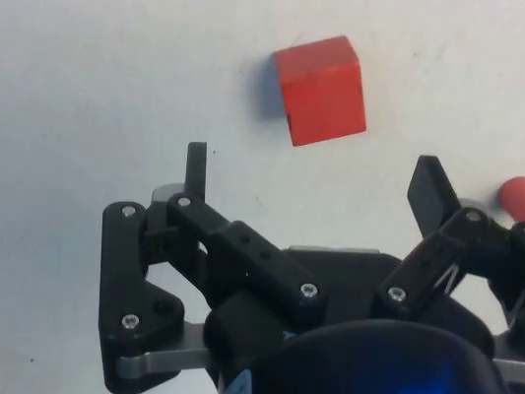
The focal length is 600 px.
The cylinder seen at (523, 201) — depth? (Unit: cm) 45.4 cm
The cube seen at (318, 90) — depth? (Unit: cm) 37.1 cm
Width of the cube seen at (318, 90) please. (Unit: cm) 4.8 cm
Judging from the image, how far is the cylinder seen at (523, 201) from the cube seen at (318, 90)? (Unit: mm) 195 mm
